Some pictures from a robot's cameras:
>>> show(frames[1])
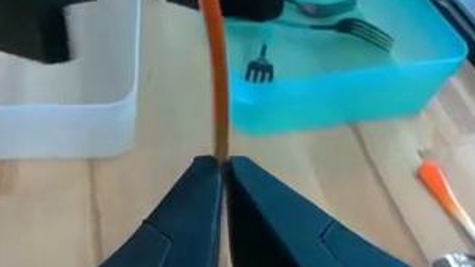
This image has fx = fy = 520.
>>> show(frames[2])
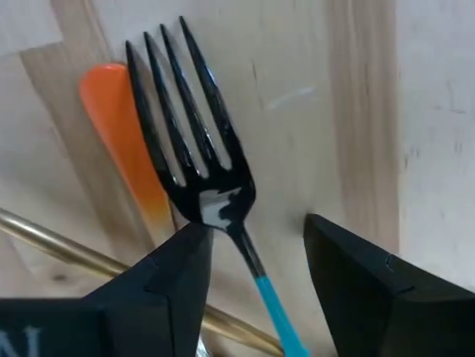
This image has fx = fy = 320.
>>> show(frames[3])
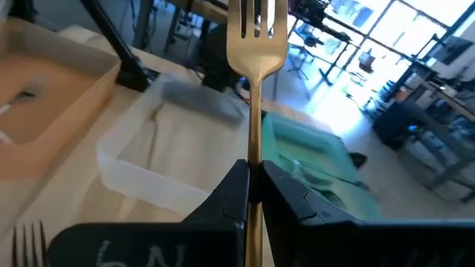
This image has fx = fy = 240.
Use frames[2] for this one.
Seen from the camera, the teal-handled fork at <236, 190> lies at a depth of 3.7 in.
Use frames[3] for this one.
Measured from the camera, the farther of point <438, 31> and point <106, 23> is point <438, 31>.
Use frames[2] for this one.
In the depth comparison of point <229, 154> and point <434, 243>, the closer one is point <229, 154>.
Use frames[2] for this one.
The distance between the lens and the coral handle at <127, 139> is 3.6 in.
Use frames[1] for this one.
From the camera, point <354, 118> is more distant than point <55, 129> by 3.0 in.
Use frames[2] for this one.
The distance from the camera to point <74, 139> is 3.7 in.
